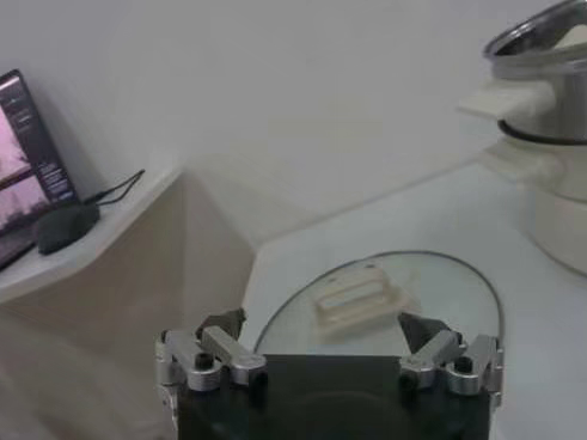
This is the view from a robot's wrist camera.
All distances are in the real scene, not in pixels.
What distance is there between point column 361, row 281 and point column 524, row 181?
0.177 m
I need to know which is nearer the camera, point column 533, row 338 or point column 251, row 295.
point column 533, row 338
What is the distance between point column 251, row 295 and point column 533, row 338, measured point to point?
0.382 m
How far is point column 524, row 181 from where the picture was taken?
0.333 m
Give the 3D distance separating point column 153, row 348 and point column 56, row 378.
0.280 m
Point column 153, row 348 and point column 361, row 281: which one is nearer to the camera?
point column 361, row 281
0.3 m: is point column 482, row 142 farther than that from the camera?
yes
